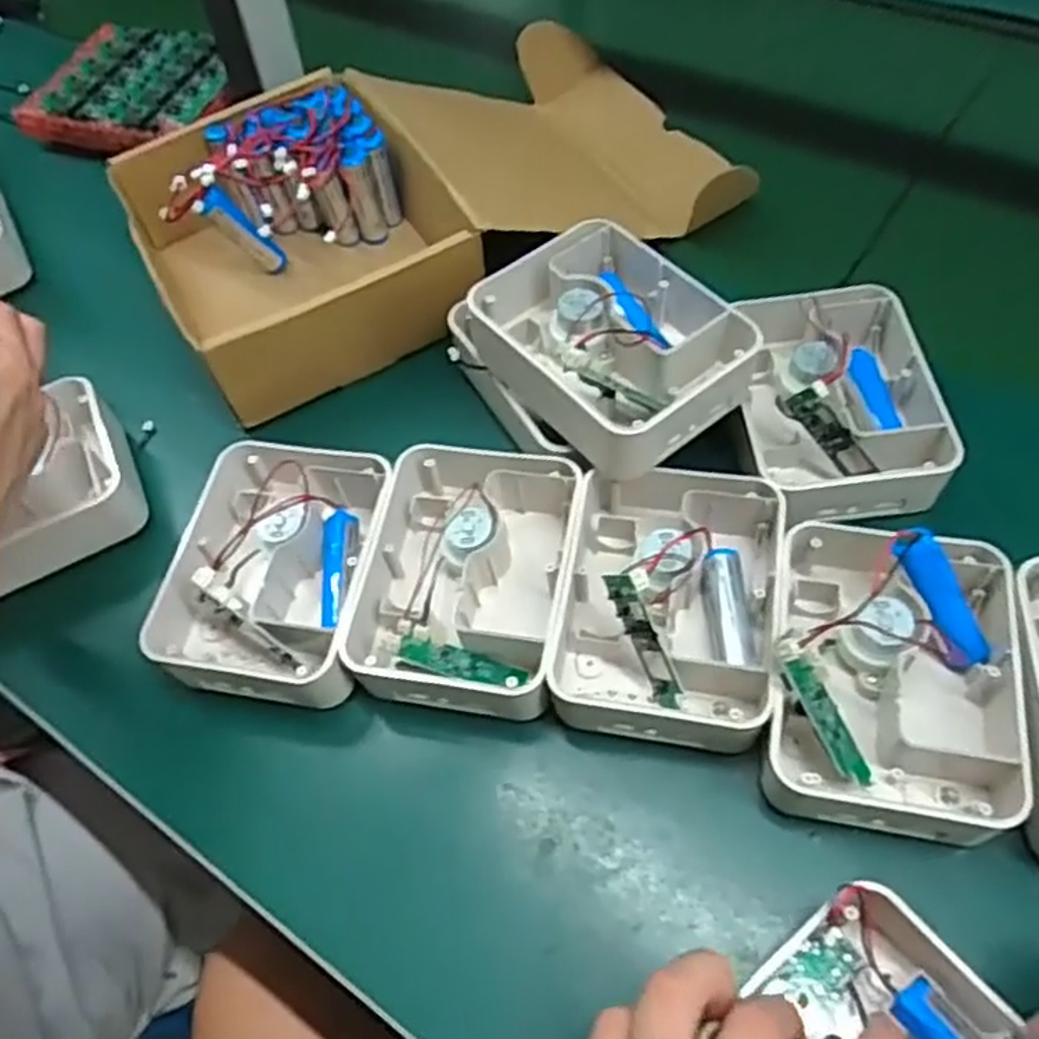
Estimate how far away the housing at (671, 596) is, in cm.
41.9
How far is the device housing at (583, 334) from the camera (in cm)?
45.5
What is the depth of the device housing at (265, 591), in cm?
45.8
